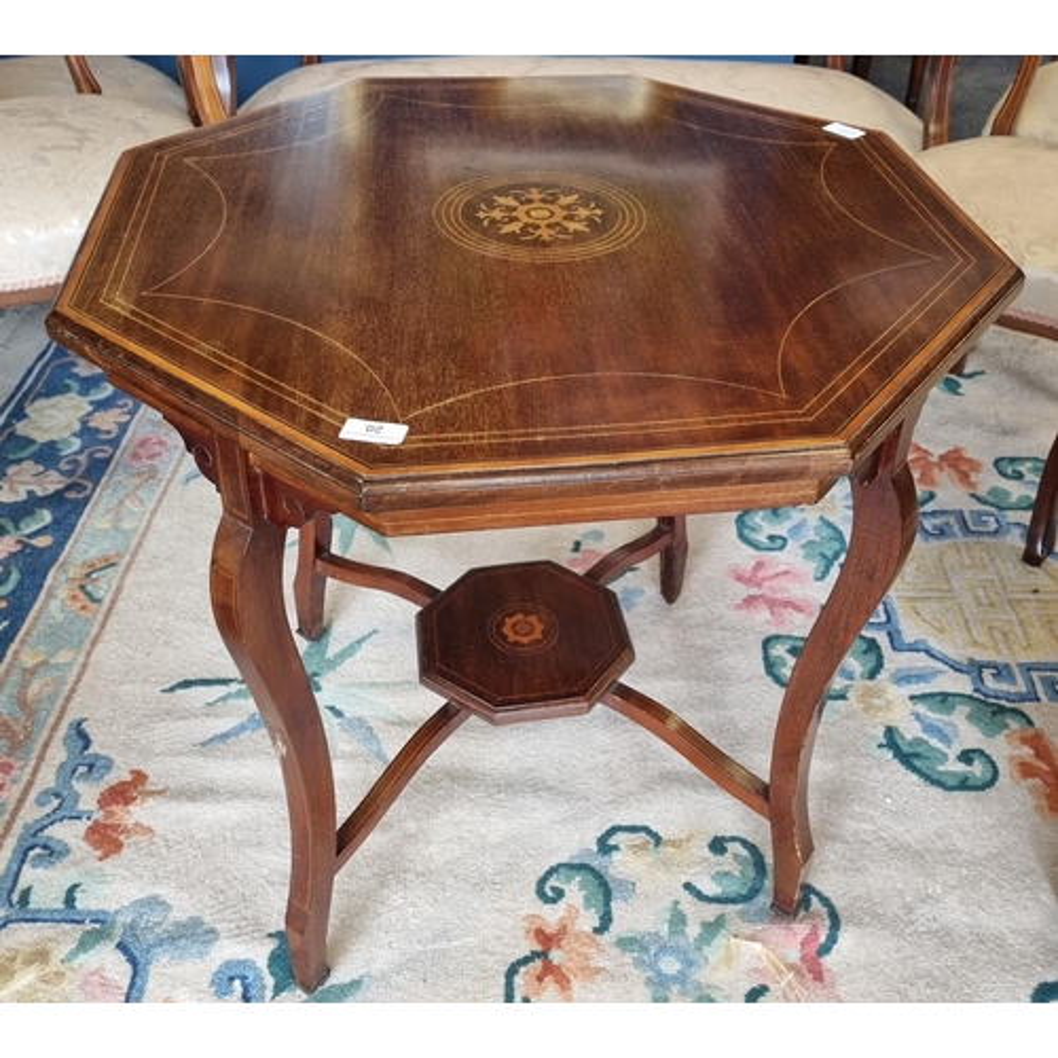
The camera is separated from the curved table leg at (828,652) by 1.62 m.
